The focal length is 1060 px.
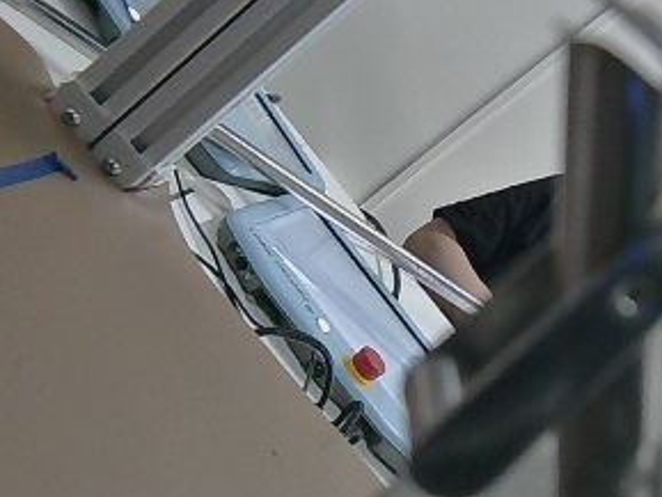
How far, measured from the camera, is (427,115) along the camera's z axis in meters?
2.484

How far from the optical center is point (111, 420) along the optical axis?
1.409 feet

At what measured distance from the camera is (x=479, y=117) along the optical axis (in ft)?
8.013

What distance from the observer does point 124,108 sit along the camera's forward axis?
575mm

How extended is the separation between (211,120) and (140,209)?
6.0 centimetres

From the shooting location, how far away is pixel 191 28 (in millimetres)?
572

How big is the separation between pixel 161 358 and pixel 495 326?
350 mm

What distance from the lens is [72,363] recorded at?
43.0cm

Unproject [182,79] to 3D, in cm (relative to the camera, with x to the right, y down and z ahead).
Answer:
(-7.5, -8.6, 57.5)

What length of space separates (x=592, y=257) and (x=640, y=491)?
3.7 centimetres

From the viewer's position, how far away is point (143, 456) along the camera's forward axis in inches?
17.03

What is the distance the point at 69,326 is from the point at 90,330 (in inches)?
0.47

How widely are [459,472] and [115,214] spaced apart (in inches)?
15.73

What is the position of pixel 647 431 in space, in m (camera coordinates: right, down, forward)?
(0.046, 0.026, 0.148)

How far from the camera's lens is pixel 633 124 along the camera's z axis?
0.456ft

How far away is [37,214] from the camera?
47.0 centimetres

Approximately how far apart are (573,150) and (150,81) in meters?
0.454

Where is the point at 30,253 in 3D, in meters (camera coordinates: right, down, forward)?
(-0.119, 0.003, 0.448)
